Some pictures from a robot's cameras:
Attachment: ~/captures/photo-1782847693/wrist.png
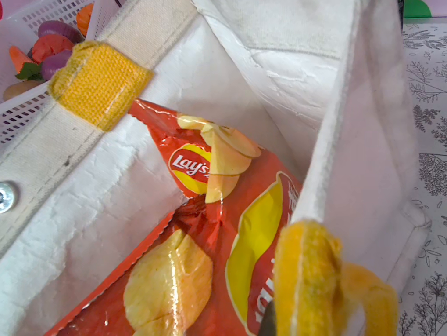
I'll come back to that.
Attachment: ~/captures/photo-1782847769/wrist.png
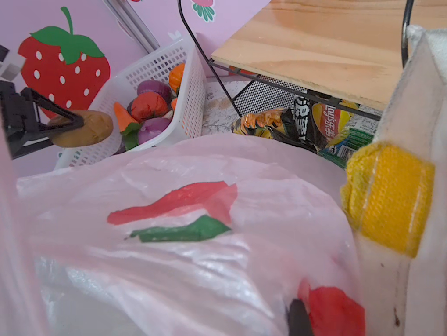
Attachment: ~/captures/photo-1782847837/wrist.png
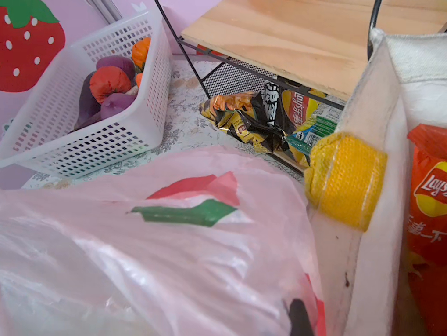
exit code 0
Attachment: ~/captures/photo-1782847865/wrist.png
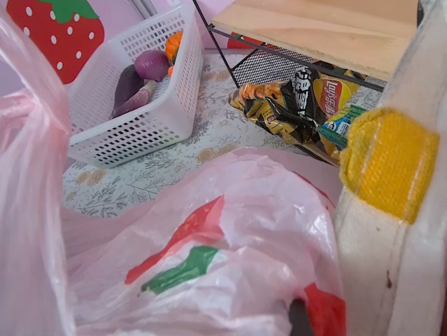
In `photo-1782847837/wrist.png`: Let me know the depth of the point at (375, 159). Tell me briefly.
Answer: I'd estimate 12.7 cm.
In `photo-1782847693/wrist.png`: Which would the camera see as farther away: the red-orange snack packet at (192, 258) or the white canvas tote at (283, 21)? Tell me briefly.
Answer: The more distant is the red-orange snack packet.
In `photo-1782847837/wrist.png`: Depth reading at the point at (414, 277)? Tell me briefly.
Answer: Roughly 20.3 cm.
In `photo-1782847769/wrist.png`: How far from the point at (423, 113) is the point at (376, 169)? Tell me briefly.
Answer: It comes to 4.2 cm.
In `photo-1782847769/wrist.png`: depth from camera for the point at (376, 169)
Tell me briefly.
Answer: Estimated at 10.3 cm.
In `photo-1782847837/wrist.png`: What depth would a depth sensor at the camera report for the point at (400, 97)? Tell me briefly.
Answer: The point at (400, 97) sits about 14.7 cm away.
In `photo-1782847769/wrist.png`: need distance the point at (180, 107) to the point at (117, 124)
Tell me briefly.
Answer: 27.2 cm or so.
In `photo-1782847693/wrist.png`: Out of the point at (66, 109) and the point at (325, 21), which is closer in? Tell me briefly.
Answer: The point at (325, 21) is closer to the camera.
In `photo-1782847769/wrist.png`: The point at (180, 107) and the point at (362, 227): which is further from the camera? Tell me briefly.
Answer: The point at (180, 107) sits farther back.
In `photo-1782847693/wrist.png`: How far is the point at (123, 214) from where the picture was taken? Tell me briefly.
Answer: Roughly 19.2 cm.
